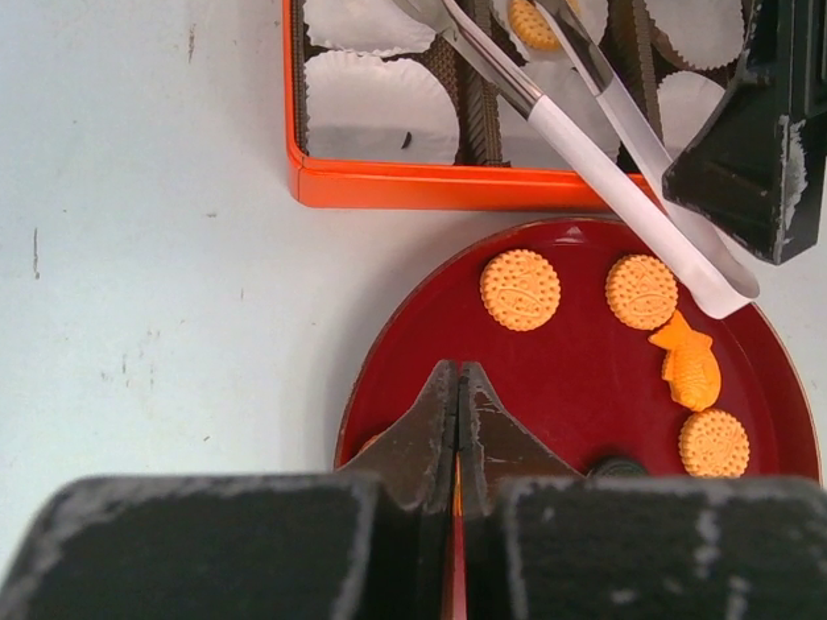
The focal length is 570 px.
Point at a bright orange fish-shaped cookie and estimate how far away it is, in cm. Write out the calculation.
Position in the image: (690, 371)
Opposite edges: (672, 317), (705, 408)
Span in the image = √((705 − 672)² + (408 − 317)²) = 97 px
Actual span ≈ 6.0 cm
Depth = focal length × actual span ÷ span in the image = 570 × 6.0 ÷ 97 = 35.3 cm
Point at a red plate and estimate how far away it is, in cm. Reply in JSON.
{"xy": [573, 371], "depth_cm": 34.3}
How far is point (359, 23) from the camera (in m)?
0.328
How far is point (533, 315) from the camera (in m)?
0.330
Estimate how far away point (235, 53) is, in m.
0.320
